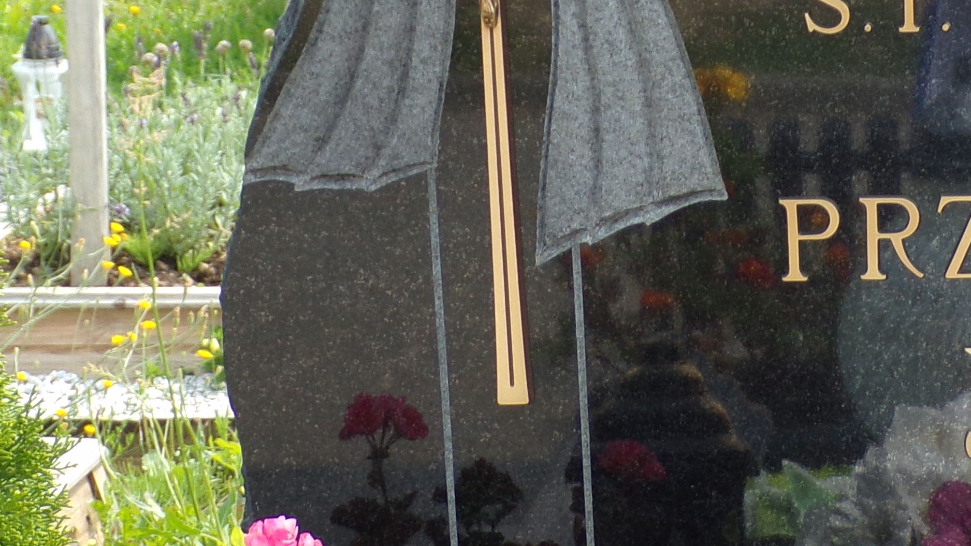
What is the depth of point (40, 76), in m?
6.317
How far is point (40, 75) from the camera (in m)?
6.317
